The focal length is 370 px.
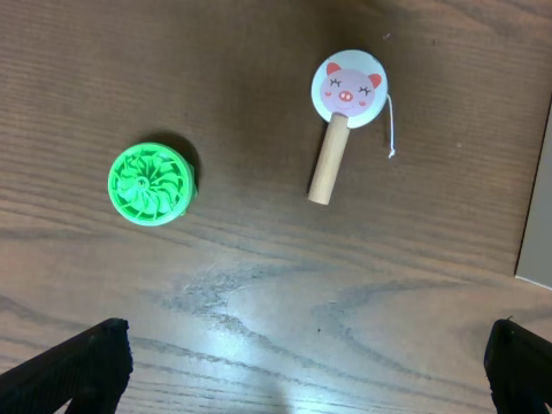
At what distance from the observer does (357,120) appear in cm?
23.8

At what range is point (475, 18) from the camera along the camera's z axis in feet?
0.83

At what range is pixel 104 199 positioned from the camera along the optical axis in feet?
0.86

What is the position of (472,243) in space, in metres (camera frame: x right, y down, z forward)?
(0.142, 0.026, 0.260)

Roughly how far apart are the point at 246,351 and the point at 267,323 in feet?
0.08

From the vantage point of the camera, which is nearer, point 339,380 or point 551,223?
point 551,223

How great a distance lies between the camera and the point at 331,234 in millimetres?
261

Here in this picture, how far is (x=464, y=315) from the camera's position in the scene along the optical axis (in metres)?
0.26

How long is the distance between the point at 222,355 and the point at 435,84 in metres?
0.24

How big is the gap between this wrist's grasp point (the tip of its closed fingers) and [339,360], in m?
0.19

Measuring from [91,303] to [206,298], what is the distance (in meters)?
0.08

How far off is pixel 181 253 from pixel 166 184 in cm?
5.3

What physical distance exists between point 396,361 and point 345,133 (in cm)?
16.7

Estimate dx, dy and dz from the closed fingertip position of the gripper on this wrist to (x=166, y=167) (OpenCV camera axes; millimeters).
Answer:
(-74, -58, 142)

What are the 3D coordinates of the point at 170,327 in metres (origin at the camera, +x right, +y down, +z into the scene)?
(-0.073, 0.084, 0.265)

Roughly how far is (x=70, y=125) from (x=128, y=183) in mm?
66

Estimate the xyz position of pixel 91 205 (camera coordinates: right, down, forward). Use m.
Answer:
(-0.125, -0.001, 0.262)

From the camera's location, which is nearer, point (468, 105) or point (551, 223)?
point (551, 223)

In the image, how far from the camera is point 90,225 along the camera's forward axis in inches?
10.35

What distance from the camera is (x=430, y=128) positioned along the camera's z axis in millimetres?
257

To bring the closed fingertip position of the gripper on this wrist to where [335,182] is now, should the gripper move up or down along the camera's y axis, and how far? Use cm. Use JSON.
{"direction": "up", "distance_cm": 5.1}

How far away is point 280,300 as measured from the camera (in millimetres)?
263

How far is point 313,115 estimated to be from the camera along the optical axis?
25.8cm

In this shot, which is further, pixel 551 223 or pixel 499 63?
pixel 499 63

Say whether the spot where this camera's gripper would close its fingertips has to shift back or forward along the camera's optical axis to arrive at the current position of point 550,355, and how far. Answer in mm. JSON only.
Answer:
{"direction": "back", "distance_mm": 26}
